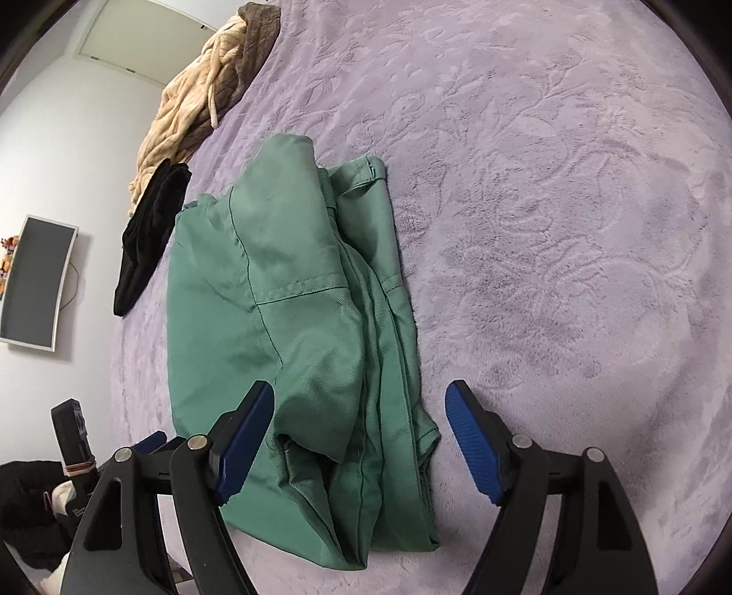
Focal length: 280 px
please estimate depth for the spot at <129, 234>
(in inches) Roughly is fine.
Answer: 16 inches
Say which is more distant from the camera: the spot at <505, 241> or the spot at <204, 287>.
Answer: the spot at <204, 287>
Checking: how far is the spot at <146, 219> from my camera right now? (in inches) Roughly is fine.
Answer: 17 inches
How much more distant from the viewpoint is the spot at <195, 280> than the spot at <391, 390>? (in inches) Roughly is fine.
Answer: 4 inches
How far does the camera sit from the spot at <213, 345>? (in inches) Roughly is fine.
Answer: 8 inches
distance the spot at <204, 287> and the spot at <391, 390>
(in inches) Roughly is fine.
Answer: 7 inches
